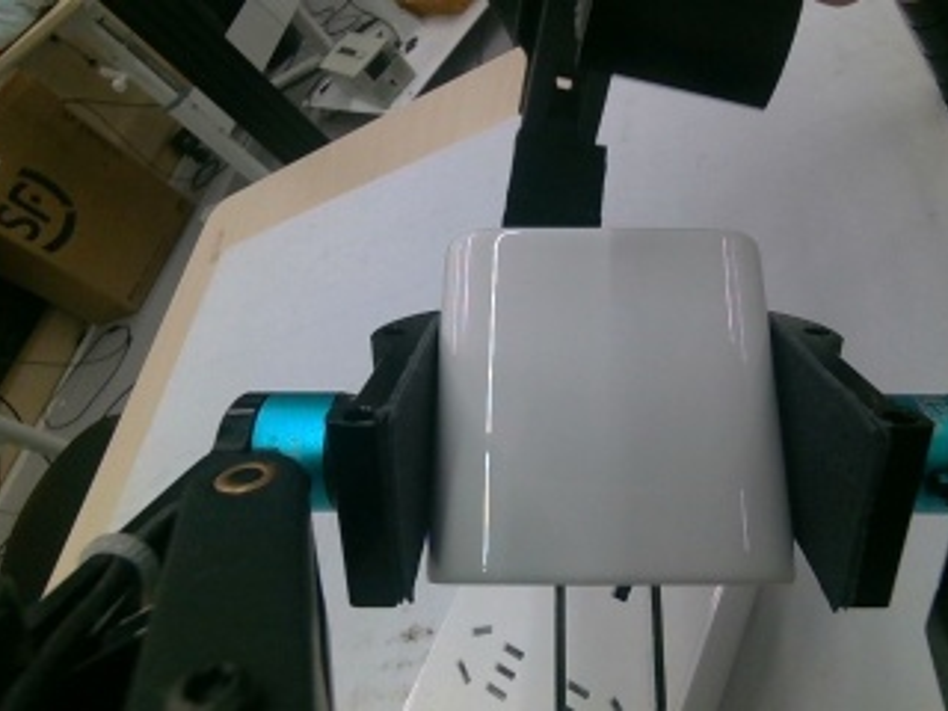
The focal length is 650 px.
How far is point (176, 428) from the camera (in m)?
0.433
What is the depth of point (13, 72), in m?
2.087
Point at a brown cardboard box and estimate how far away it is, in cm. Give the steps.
Position in the image: (78, 214)
Opposite edges: (4, 277), (108, 144)
Apparent span = √((108 - 4)² + (277 - 144)²) = 169 px
Physical span ≈ 57.7 cm
Distance = focal length · physical span / apparent span = 650 · 57.7 / 169 = 221.9 cm
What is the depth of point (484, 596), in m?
0.218
